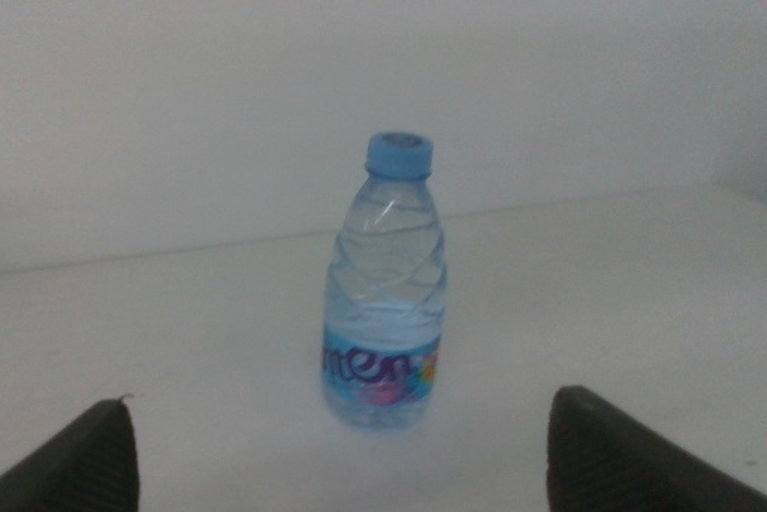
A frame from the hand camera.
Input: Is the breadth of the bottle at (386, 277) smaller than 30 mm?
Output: no
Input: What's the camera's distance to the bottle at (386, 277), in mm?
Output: around 328 mm
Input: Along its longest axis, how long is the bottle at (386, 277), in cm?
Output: around 15.9 cm
